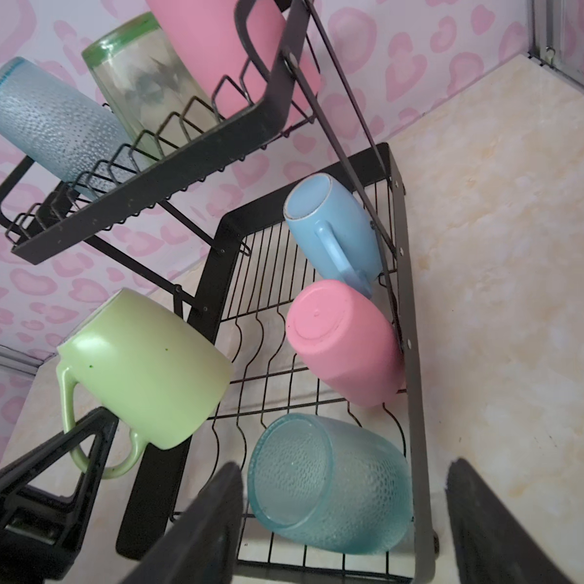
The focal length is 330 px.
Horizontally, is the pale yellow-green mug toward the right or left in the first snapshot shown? Left
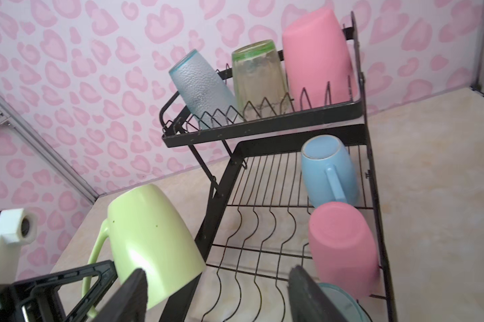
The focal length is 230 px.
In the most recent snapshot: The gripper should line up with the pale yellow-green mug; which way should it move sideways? Left
